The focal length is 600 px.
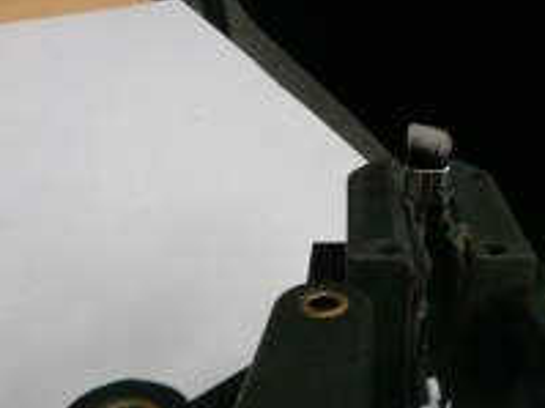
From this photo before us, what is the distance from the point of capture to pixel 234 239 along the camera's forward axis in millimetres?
369

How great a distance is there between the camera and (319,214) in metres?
0.411

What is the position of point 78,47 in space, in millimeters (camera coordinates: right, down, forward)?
(-133, -109, 436)

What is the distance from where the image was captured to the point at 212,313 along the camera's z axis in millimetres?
327

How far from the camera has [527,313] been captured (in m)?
0.070

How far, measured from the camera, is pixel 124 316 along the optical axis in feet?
1.015

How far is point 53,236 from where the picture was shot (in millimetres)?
326

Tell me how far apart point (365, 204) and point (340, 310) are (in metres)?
0.027

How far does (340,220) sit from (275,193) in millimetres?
50

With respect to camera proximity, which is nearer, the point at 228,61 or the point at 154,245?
the point at 154,245

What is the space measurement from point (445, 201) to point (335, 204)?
330 millimetres

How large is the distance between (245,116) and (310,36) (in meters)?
0.975

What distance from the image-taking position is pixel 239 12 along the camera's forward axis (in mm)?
1560

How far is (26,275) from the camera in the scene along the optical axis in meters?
0.306

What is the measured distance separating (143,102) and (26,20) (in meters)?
0.125

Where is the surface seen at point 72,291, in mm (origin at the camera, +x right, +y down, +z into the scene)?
(-96, 43, 309)

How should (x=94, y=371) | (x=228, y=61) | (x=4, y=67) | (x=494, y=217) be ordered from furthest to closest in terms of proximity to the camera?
(x=228, y=61)
(x=4, y=67)
(x=94, y=371)
(x=494, y=217)

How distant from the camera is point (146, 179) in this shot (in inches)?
14.83

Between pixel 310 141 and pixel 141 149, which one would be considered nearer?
pixel 141 149

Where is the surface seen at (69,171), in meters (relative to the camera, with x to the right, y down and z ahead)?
(-0.114, -0.019, 0.359)

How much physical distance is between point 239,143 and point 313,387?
376mm

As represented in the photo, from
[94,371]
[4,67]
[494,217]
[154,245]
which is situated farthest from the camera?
[4,67]

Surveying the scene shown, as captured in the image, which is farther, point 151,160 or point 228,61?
point 228,61
